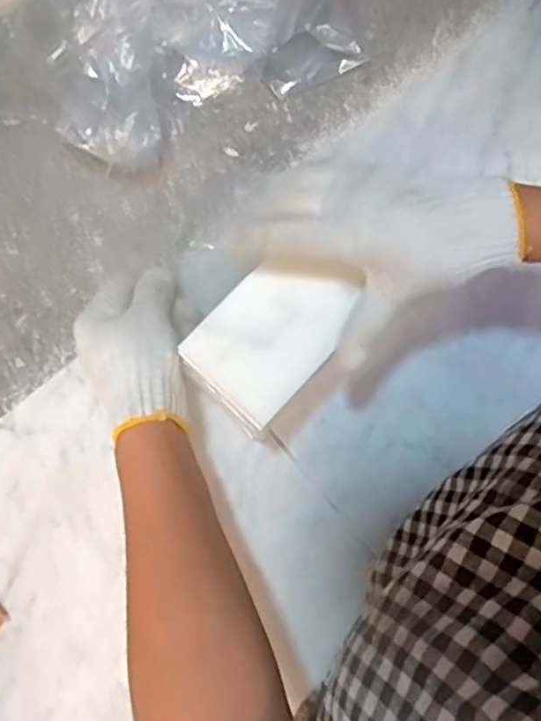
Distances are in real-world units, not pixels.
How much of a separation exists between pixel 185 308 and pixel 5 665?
0.945 feet

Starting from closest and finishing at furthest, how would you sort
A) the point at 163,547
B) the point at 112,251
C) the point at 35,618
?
the point at 163,547 < the point at 35,618 < the point at 112,251

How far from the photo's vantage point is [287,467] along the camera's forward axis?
0.481 meters

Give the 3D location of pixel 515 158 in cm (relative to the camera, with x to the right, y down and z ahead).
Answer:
(21.4, -17.7, 52.7)

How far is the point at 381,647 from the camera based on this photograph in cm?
23.1

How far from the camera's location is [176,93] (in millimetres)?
538

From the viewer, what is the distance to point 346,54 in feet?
1.756

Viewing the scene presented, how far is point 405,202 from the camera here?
35.9 cm

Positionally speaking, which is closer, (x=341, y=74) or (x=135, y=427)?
(x=135, y=427)

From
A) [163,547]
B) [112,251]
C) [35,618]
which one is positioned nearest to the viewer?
[163,547]

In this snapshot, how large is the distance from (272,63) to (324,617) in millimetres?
466

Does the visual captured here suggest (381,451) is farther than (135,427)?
Yes

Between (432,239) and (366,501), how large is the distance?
21.7cm

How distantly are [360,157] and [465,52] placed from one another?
0.474ft

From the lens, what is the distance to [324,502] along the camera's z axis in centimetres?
47.7

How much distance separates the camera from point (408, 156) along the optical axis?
53.2 centimetres

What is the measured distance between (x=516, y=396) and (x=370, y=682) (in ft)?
1.053

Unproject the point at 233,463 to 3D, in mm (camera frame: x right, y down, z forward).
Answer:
(-29, 79, 483)

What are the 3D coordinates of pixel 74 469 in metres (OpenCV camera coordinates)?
(-0.150, 0.083, 0.478)

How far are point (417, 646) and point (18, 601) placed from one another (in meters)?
0.352

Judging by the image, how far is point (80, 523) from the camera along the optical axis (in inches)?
18.57

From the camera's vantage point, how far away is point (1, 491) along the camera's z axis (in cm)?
47.7

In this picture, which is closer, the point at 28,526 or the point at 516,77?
the point at 28,526
